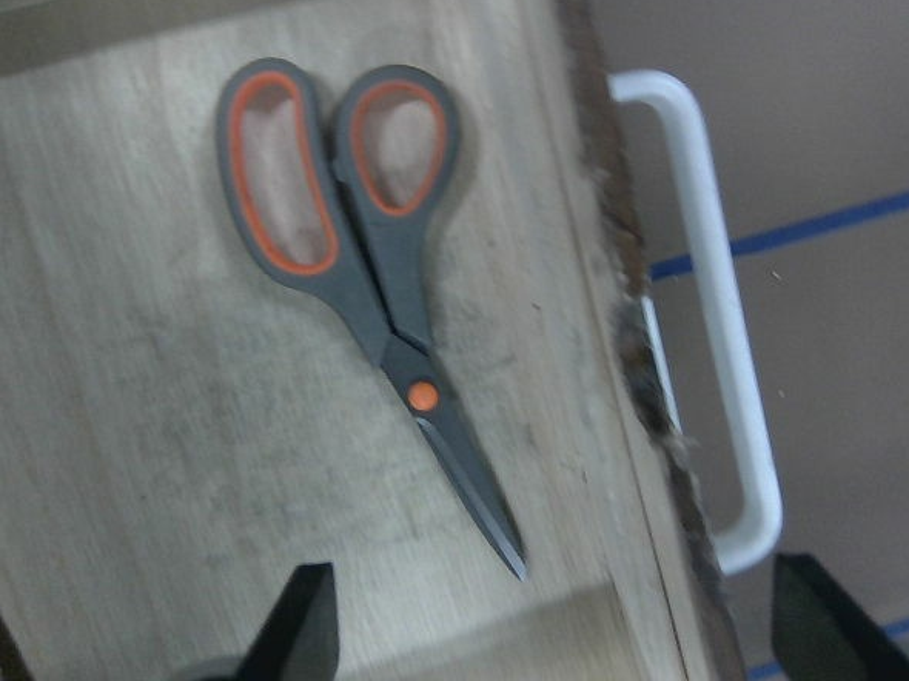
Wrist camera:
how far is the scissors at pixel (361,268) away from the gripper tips It measures 11.8 cm.
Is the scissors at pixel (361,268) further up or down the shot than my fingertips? The scissors at pixel (361,268) is further up in the shot.
